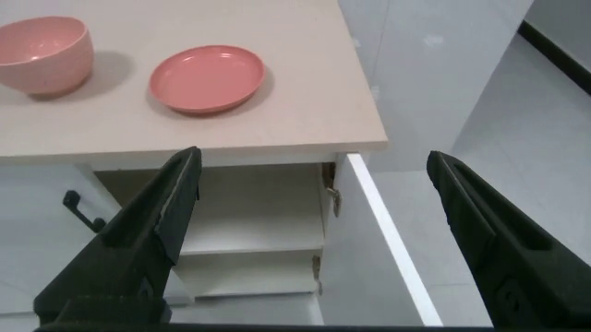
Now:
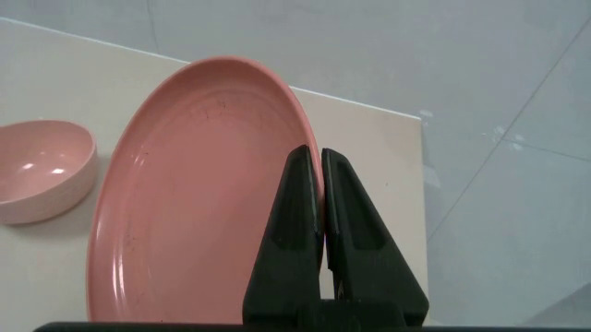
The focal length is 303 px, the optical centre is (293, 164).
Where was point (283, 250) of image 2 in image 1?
on the gripper
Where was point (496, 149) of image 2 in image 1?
out of view
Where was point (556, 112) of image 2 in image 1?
out of view
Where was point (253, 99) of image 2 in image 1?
out of view
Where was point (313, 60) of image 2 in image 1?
out of view
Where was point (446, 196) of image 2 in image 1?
[372, 33]
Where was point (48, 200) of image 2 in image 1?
[67, 48]
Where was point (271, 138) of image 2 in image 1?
out of view
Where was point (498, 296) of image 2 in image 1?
[434, 116]
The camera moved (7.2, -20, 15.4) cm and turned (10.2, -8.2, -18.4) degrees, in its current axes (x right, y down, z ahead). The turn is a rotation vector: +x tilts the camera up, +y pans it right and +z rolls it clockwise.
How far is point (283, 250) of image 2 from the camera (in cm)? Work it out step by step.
In image 1: it moves with the camera, so can't triangulate
Depth ≈ 8.3 cm
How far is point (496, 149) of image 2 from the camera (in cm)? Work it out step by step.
In image 1: out of view, so can't triangulate
Depth ≈ 63.9 cm
